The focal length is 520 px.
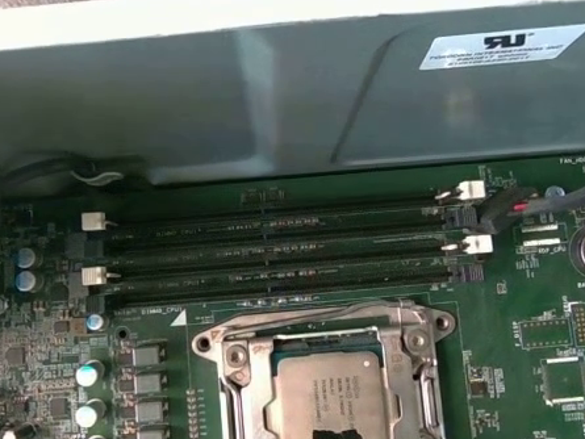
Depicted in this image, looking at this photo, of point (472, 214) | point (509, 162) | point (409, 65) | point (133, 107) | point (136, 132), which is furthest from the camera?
point (509, 162)

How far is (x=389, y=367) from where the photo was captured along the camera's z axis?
0.196 metres

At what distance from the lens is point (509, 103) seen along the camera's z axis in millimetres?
146

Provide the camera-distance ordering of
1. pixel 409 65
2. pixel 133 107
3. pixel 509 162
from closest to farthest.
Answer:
pixel 409 65, pixel 133 107, pixel 509 162

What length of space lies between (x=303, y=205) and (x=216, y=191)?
36 mm

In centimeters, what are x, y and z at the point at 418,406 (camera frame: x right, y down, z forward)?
(4.7, 7.0, 19.7)

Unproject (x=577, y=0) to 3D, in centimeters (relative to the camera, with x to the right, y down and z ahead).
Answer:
(3.6, -2.7, 6.5)

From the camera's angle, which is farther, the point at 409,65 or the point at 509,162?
the point at 509,162

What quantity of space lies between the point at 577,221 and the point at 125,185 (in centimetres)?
18.3

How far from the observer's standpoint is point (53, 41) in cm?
6.3

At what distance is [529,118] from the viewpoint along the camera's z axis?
0.164 metres

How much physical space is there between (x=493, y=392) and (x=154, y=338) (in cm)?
13.4

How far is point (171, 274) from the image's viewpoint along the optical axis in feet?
0.665

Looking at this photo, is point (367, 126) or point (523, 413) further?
point (523, 413)

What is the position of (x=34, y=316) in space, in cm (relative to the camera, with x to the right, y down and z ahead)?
(-10.3, 3.9, 20.3)

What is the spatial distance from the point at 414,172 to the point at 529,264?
58 mm

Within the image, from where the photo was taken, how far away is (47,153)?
0.536ft

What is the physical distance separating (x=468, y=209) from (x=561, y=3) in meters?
0.134

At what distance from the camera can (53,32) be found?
0.063 meters

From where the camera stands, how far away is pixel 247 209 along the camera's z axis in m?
0.210

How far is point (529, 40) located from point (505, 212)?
9.5cm

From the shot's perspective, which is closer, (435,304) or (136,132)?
(136,132)

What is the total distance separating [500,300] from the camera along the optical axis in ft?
0.684
